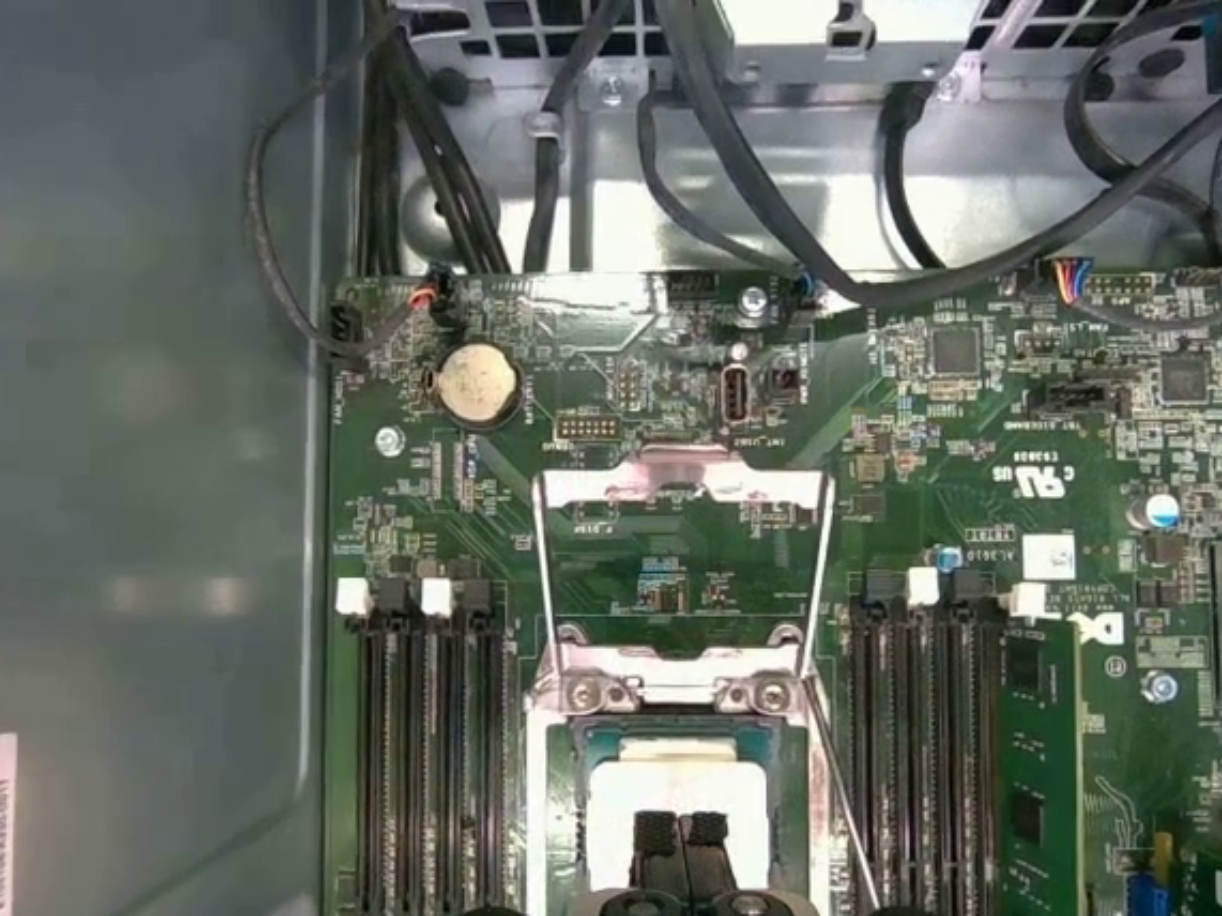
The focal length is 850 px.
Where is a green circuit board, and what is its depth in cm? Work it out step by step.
Position in the image: (987, 439)
Opposite edges: (330, 617), (1214, 633)
Apparent size = √((1214 − 330)² + (633 − 617)²) = 884 px
Physical size ≈ 22.3 cm
Depth = focal length × physical size / apparent size = 850 × 22.3 / 884 = 21.4 cm
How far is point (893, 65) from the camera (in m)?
0.147
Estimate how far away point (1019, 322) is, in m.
0.218
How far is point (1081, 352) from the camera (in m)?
0.217
